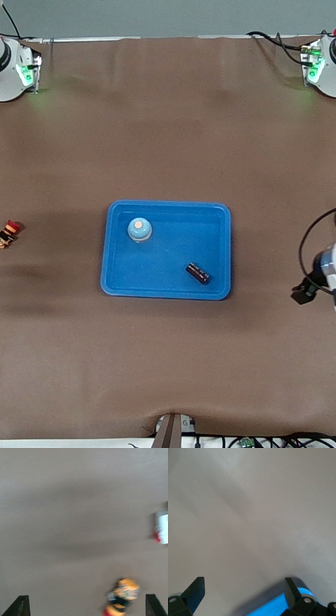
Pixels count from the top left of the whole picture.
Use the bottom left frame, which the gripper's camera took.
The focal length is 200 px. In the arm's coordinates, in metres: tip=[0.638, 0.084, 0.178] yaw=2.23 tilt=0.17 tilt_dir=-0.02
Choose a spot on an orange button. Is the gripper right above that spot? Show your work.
Orange button: pixel (121, 604)
Going straight down, the gripper lands at: (104, 535)
Error right in the picture ~ 0.031 m
Error up in the picture ~ -0.117 m
Picture right, in the arm's axes = (cos(yaw), sin(yaw)) = (cos(2.23), sin(2.23)) = (-0.612, 0.790)
Picture up, in the arm's axes = (-sin(yaw), cos(yaw)) = (-0.790, -0.612)
Move = error right * picture right + error up * picture up = 0.031 * (-0.612, 0.790) + (-0.117) * (-0.790, -0.612) = (0.073, 0.096) m
Goal = tip + move = (0.638, 0.084) + (0.073, 0.096) = (0.711, 0.180) m
Length of the move = sqrt(0.073**2 + 0.096**2) = 0.121 m
Lined up (within 0.02 m)? 0.121 >= 0.02, so no
